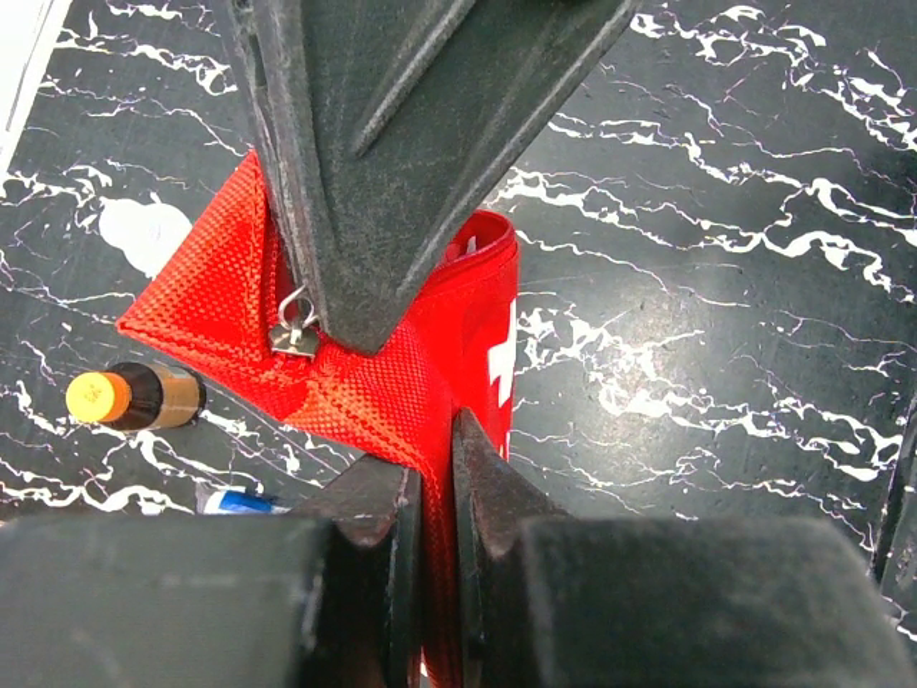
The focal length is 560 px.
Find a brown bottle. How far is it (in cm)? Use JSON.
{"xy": [129, 394], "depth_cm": 33.0}
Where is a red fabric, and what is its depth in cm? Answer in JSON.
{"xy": [390, 404], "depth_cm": 10.4}
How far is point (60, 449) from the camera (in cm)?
41.3
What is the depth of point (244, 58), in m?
0.092
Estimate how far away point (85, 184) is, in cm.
42.9
